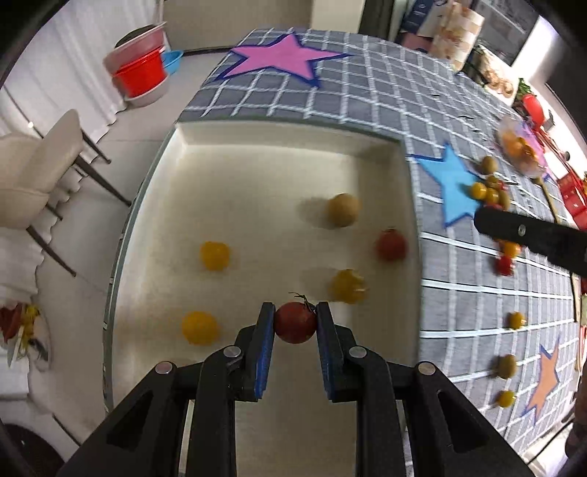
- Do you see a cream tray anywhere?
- Yep.
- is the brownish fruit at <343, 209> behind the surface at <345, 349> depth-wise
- Yep.
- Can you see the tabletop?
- Yep.
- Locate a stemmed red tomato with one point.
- <295, 323>
